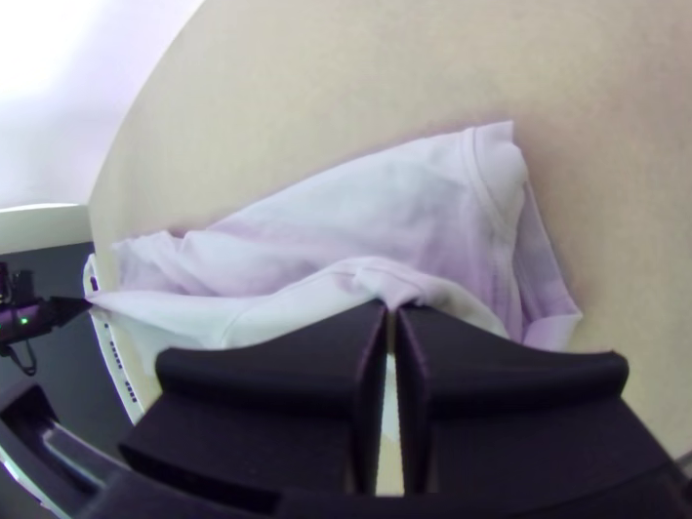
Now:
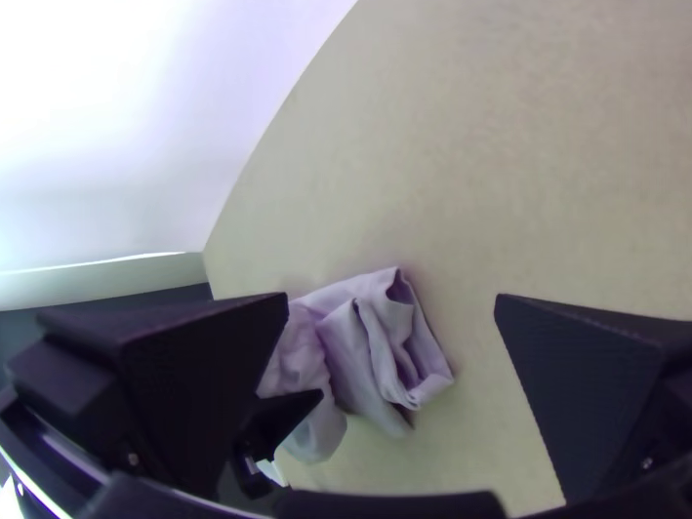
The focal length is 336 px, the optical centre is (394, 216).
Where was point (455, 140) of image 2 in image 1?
[303, 74]
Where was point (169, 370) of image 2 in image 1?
on the gripper
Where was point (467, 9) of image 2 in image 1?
out of view
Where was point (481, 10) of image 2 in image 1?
out of view
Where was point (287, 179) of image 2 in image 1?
[159, 118]
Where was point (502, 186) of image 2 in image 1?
[339, 119]
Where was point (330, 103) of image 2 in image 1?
[206, 42]
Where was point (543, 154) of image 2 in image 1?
[383, 87]
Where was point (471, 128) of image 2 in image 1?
[320, 62]
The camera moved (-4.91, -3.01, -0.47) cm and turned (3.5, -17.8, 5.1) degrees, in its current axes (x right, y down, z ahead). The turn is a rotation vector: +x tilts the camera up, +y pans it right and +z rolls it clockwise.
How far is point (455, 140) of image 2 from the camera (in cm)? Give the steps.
Same point in image 1: (303, 74)
Lens distortion: too large to triangulate
Depth ≈ 25.1 cm
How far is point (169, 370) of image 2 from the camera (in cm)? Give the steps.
Same point in image 1: it moves with the camera, so can't triangulate
Depth ≈ 5.0 cm
